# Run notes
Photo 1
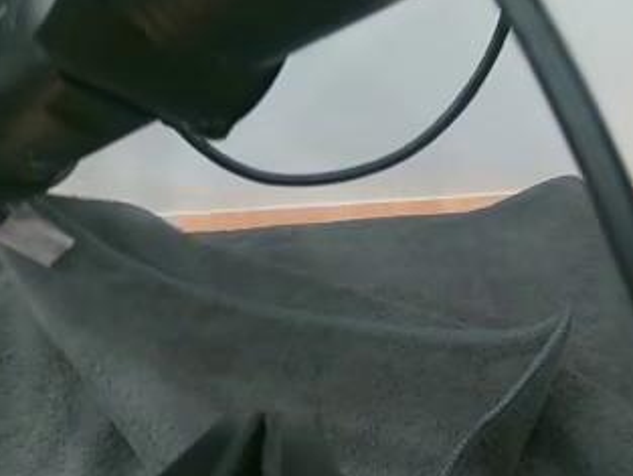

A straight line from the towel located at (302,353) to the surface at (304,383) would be 0.02 metres long.
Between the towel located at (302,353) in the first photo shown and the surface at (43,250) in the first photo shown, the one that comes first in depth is the towel located at (302,353) in the first photo shown.
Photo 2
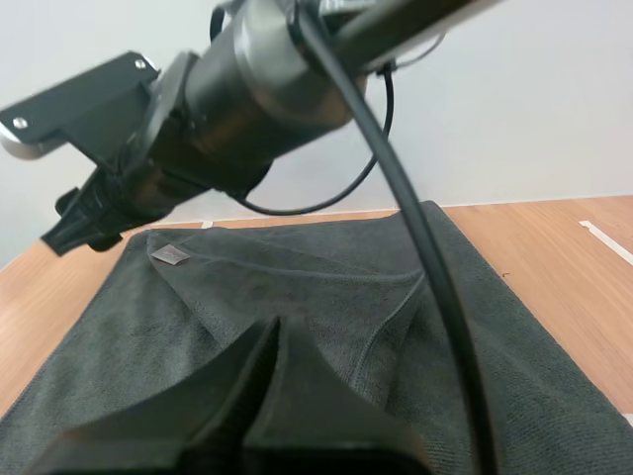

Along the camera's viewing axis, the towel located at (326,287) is 0.36 metres out.
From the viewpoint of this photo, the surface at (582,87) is 0.42 metres away.
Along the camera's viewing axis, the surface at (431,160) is 0.46 metres out.
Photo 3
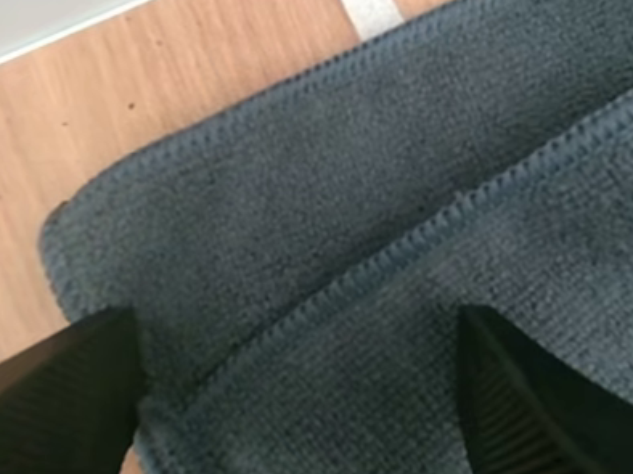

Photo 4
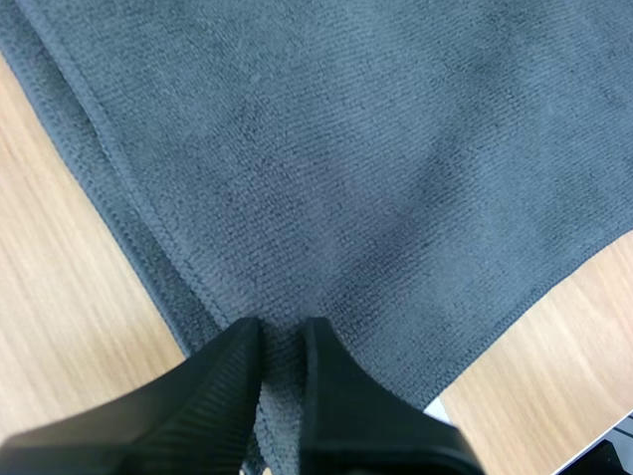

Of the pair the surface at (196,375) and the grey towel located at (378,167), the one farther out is the grey towel located at (378,167).
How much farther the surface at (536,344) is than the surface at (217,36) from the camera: 0.04 metres.
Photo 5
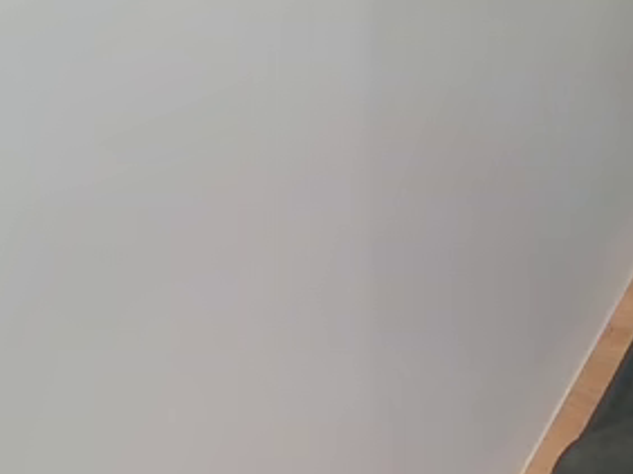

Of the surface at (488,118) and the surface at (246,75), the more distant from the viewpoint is the surface at (488,118).
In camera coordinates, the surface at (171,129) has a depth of 0.39 metres.
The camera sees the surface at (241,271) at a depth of 0.42 metres.
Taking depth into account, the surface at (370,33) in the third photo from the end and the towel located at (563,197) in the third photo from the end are 0.05 metres apart.
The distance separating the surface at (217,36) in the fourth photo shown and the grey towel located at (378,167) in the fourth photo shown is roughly 0.07 metres.
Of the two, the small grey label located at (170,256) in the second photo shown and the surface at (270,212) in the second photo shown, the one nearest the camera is the small grey label located at (170,256) in the second photo shown.
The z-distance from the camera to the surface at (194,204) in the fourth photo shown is 0.13 metres.
